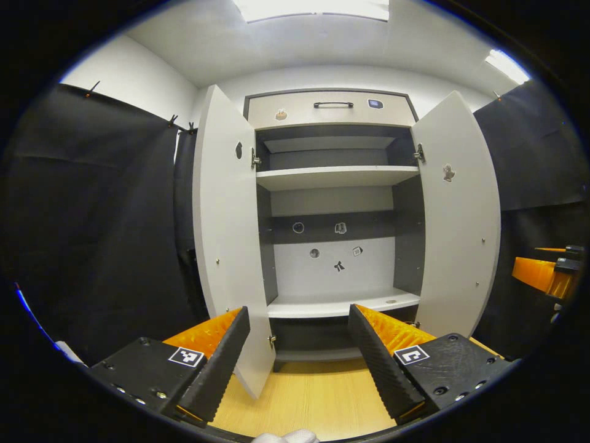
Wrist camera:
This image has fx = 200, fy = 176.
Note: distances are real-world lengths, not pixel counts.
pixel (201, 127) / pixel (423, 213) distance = 529 millimetres
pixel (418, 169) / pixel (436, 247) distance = 225 millimetres
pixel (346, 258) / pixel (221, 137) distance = 595 millimetres
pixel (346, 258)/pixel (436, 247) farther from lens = pixel (346, 258)
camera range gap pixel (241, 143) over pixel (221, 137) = 88 millimetres
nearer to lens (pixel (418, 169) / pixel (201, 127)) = pixel (201, 127)
